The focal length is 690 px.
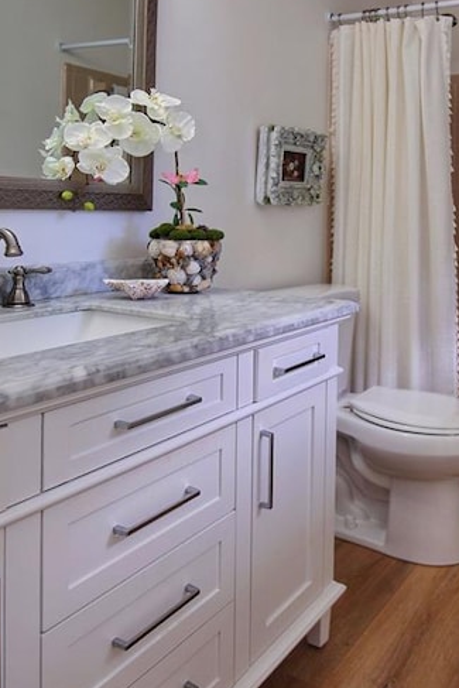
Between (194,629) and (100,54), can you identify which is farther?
(100,54)

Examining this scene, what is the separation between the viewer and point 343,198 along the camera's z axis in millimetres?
2646

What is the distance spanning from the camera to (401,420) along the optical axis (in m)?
2.20

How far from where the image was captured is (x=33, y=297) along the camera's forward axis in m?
1.64

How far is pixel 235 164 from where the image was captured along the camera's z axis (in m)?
2.25

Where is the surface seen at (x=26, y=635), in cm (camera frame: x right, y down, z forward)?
(-27, 39, 97)

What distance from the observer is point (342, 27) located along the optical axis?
2.61 metres

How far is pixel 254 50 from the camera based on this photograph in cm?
229

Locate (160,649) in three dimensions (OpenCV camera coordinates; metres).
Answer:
(-0.11, 0.53, 1.23)

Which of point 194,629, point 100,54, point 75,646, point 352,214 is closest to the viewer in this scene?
point 75,646

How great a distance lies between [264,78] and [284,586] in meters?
1.63

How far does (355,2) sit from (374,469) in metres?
1.89

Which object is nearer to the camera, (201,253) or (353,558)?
(201,253)

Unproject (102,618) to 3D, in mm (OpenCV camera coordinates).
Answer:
(-190, 419, 1100)

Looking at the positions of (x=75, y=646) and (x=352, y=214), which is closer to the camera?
(x=75, y=646)

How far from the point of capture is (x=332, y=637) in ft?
6.14

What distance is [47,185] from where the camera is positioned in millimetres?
1643

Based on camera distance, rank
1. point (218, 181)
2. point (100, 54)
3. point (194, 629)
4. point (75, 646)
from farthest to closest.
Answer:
point (218, 181)
point (100, 54)
point (194, 629)
point (75, 646)

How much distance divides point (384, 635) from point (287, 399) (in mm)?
811

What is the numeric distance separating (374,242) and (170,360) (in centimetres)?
162

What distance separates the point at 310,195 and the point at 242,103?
1.51 ft

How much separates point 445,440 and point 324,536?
59 centimetres

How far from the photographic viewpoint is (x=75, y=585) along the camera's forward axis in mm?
1046
